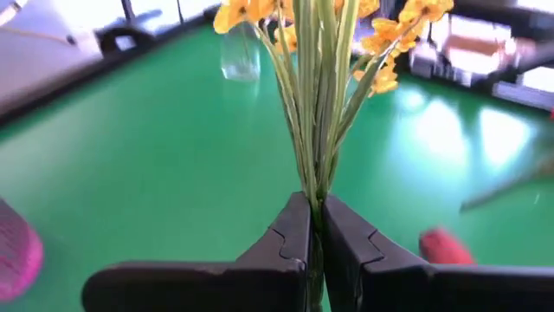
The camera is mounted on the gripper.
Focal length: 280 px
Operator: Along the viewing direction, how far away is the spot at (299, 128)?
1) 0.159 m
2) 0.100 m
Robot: 2
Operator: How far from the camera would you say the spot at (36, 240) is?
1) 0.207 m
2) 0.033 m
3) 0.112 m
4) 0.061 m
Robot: 1
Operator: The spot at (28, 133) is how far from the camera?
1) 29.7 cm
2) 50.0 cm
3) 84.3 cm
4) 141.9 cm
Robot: 1
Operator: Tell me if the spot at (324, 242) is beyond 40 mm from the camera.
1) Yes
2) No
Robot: 1
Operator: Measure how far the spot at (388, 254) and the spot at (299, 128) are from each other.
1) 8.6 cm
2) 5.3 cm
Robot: 2
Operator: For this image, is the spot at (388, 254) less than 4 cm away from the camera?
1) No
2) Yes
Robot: 1
